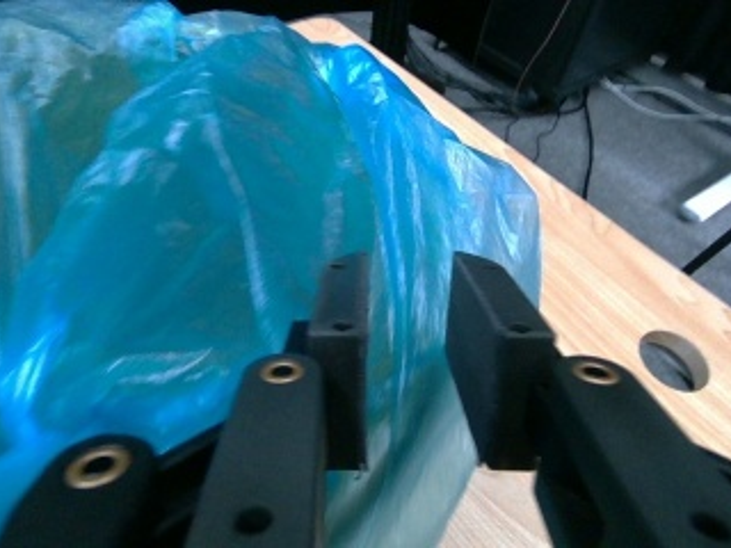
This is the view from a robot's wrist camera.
please estimate depth for the spot at pixel [129, 277]
In inches, please.
4.4 inches
Which of the spot at pixel [515, 115] and the spot at pixel [295, 524] is the camera farther from?
The spot at pixel [515, 115]
I want to know how far the spot at pixel [206, 368] is from the camera. In inches, please.
4.1 inches
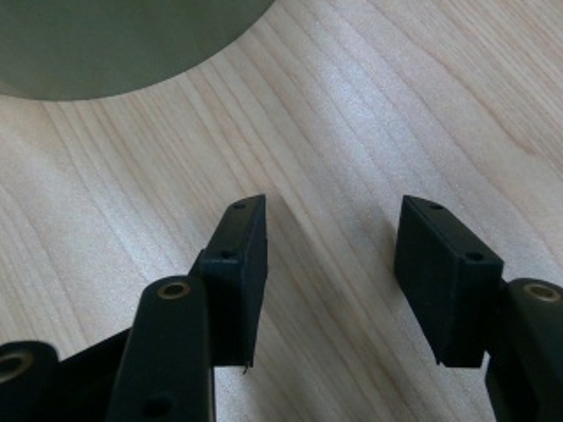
please estimate depth for the spot at pixel [324, 97]
In inches, please.
4.9 inches
I want to know how far the spot at pixel [454, 48] is from the camera. In inches, please.
4.9 inches
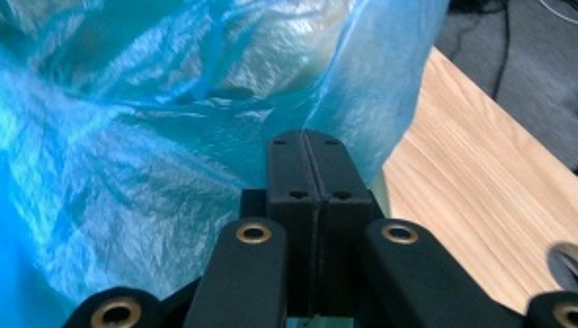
please estimate depth for the spot at pixel [518, 209]
In inches, please.
15.5 inches
I want to know how far the spot at pixel [467, 12] is from the camera. In inches, please.
63.6 inches
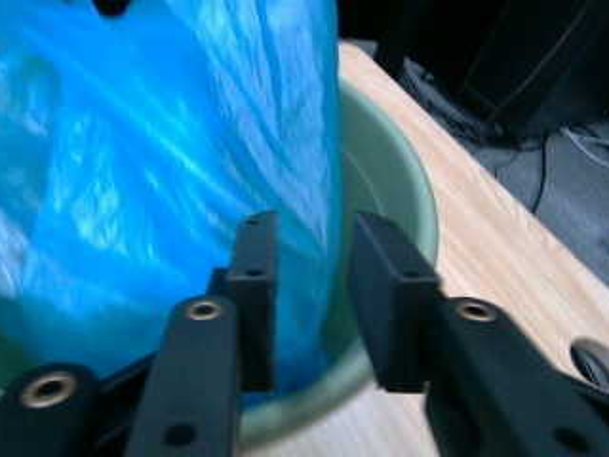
please estimate depth for the spot at pixel [198, 336]
In inches, please.
2.4 inches
I want to know how far the spot at pixel [297, 82] is from the camera. In inches, please.
6.5 inches
